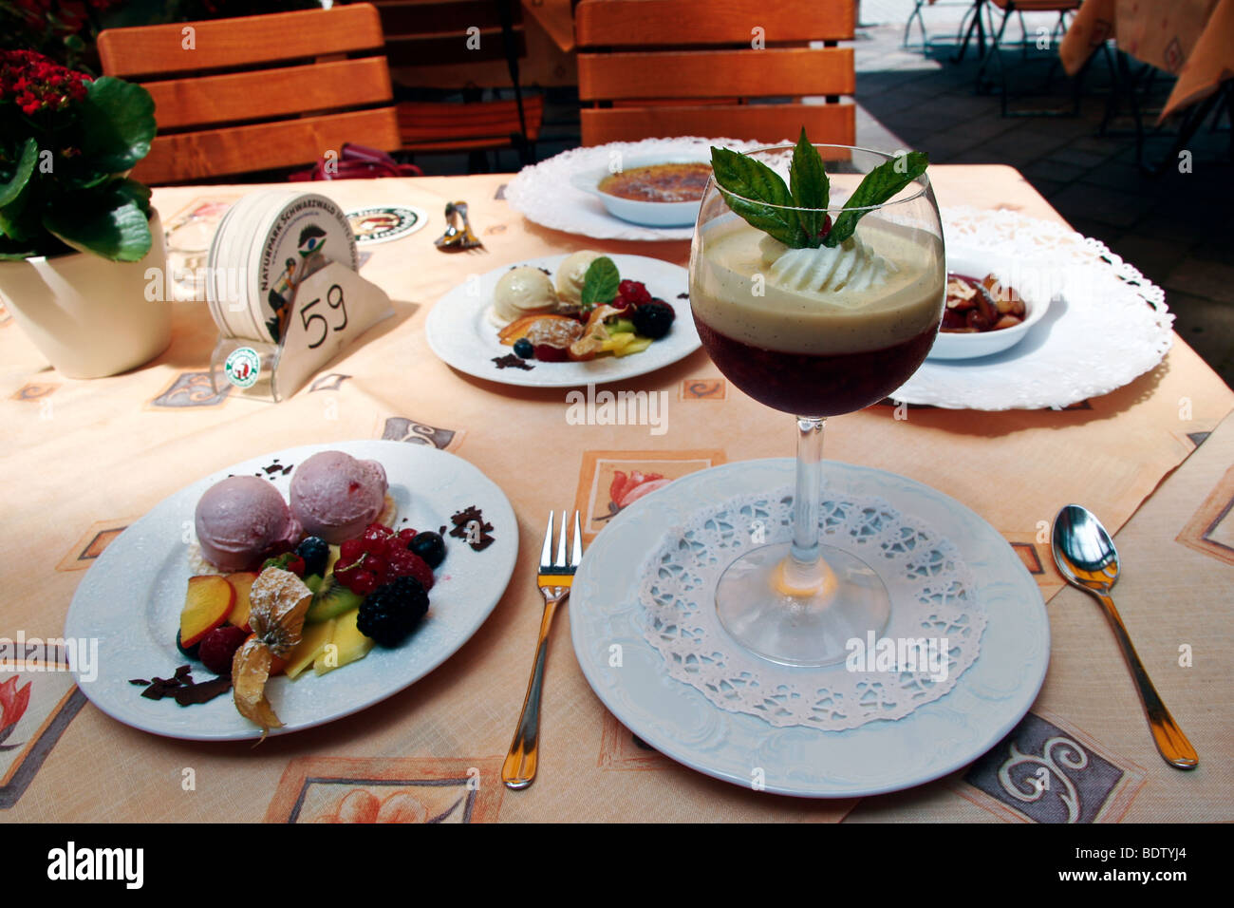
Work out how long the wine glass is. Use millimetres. 205
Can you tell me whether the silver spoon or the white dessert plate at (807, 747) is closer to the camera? white dessert plate
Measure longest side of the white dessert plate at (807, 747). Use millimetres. 182
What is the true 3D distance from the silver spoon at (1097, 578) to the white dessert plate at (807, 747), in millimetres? 160
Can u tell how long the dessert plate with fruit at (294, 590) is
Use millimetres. 201
